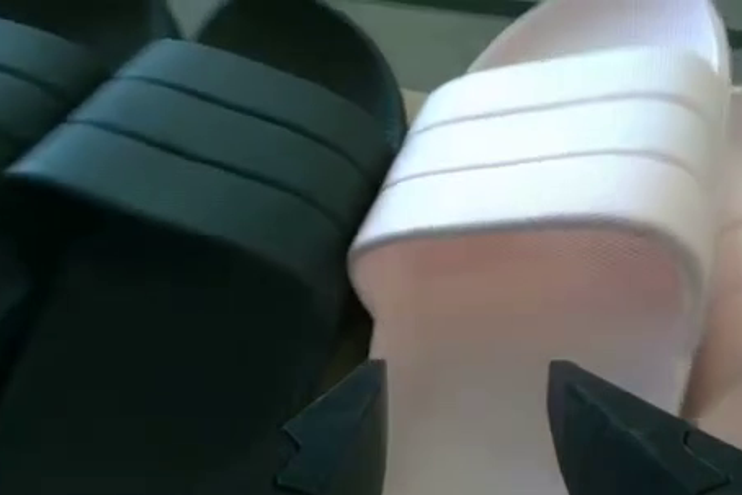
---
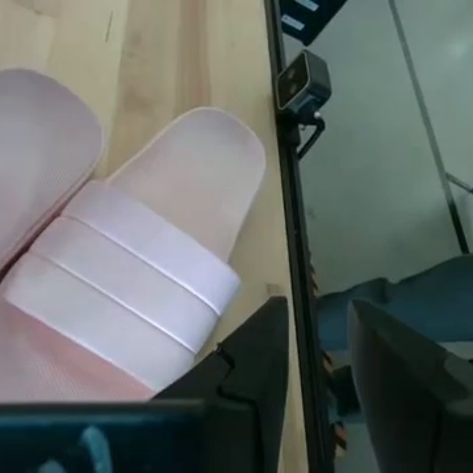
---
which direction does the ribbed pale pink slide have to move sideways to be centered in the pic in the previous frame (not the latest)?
left
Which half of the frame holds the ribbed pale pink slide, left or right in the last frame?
left
